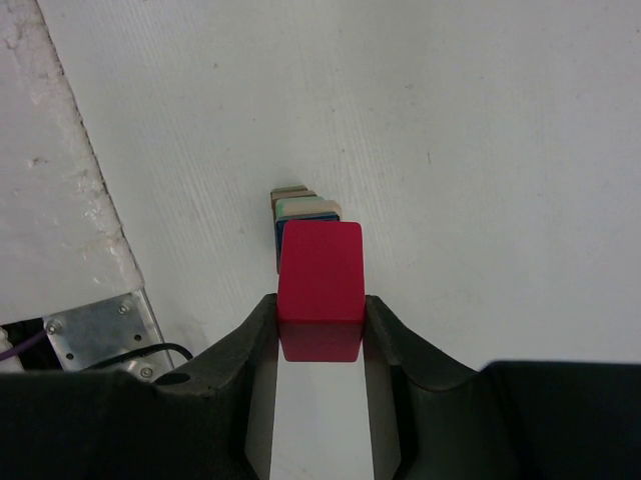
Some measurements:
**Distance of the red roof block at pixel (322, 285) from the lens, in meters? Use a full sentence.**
From where the picture was taken, the red roof block at pixel (322, 285) is about 0.136 m away.

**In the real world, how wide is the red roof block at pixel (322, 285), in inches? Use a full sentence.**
The span of the red roof block at pixel (322, 285) from edge to edge is 1.1 in.

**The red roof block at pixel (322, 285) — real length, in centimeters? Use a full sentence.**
The estimate for the length of the red roof block at pixel (322, 285) is 5.4 cm.

